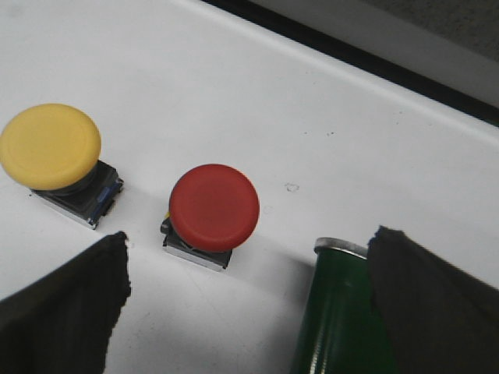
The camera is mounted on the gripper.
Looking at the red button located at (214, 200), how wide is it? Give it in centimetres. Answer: 3.7 cm
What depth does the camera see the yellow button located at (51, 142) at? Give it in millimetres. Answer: 157 mm
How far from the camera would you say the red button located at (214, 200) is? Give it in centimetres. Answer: 16.1 cm
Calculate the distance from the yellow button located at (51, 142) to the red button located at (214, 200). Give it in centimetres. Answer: 7.0 cm
